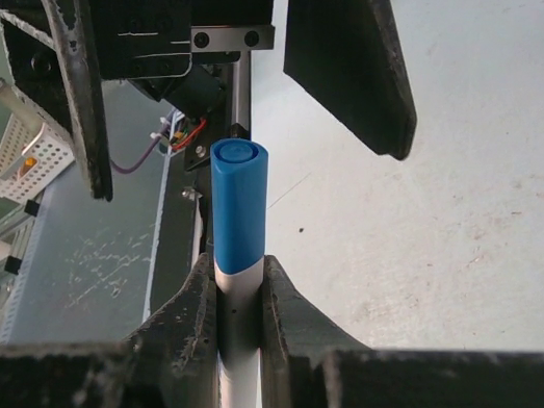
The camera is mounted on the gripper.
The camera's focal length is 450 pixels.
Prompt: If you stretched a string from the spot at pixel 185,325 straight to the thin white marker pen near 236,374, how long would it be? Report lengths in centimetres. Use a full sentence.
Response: The segment joining the spot at pixel 185,325 and the thin white marker pen near 236,374 has a length of 4.3 centimeters.

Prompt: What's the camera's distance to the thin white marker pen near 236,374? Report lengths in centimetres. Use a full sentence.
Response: The thin white marker pen near 236,374 sits 12.2 centimeters from the camera.

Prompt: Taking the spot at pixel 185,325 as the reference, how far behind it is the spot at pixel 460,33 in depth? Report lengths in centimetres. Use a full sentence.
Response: The front-to-back separation from the spot at pixel 185,325 back to the spot at pixel 460,33 is 30.7 centimeters.

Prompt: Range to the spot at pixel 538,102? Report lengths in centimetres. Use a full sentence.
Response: The spot at pixel 538,102 sits 32.1 centimeters from the camera.

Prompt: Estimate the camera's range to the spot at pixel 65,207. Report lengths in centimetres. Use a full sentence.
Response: The range from the camera to the spot at pixel 65,207 is 75.4 centimeters.

